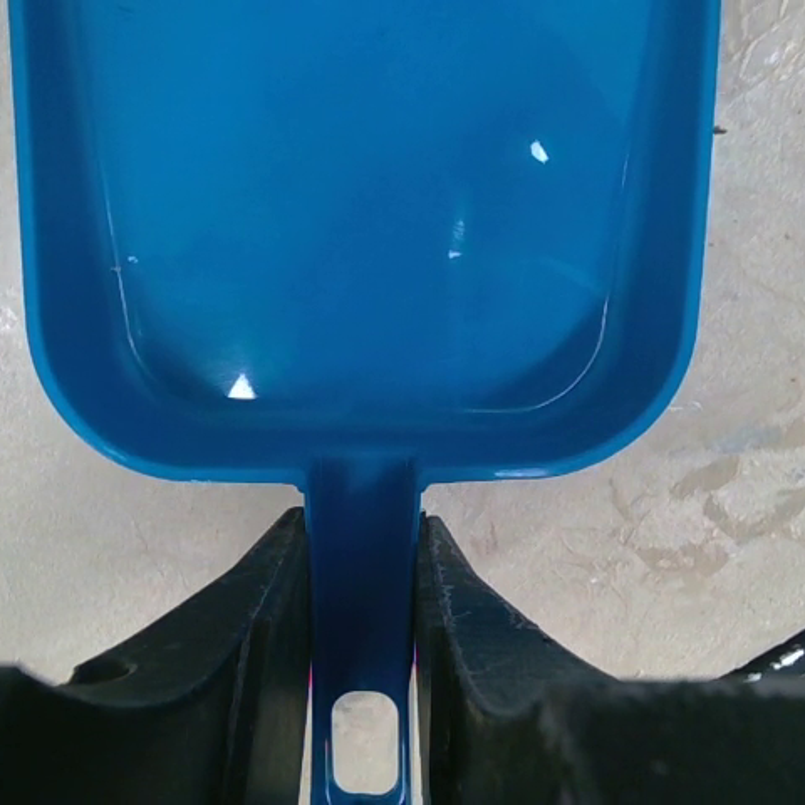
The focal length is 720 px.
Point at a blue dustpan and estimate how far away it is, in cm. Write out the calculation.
Position in the image: (364, 193)
Opposite edges: (52, 400), (668, 400)
Span in the image = 668 - 52 = 616 px
Real span ~ 10.7 cm
Distance = focal length * real span / span in the image = 720 * 10.7 / 616 = 12.5 cm
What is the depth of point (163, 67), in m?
0.132
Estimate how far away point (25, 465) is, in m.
0.181
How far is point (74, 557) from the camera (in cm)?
19.2
